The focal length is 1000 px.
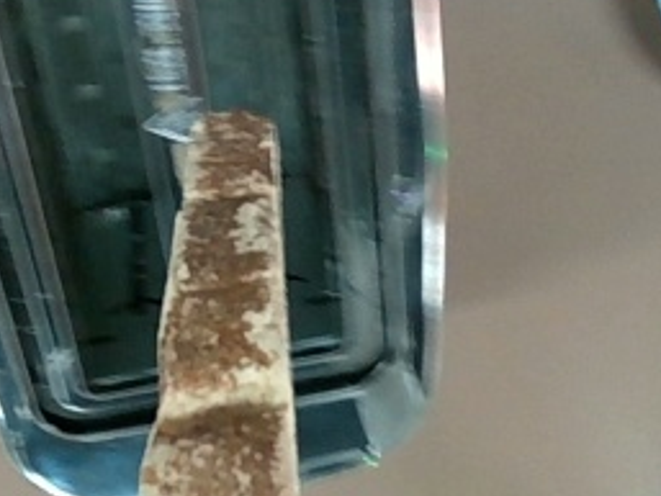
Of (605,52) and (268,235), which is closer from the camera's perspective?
(268,235)

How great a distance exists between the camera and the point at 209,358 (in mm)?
140

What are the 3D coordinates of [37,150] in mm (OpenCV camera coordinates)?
(-81, -27, 275)

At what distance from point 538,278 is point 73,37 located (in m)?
0.341

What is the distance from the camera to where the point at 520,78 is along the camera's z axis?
0.491 m

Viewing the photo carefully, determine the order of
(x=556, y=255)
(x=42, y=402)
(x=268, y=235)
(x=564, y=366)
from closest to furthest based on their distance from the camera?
(x=268, y=235), (x=42, y=402), (x=556, y=255), (x=564, y=366)

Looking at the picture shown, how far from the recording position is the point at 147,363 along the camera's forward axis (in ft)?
1.030

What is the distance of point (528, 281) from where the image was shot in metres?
0.545

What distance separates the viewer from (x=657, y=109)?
1.679 ft

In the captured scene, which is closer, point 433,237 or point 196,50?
point 196,50

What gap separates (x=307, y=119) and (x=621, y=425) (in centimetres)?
38.8

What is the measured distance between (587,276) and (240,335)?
43.4 cm

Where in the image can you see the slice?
[219,422]

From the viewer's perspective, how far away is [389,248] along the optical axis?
0.314m

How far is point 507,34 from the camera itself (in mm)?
479

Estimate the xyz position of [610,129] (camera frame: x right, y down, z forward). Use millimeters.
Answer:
(142, -60, 513)

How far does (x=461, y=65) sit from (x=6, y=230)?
0.874ft

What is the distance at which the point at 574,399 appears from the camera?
588 mm
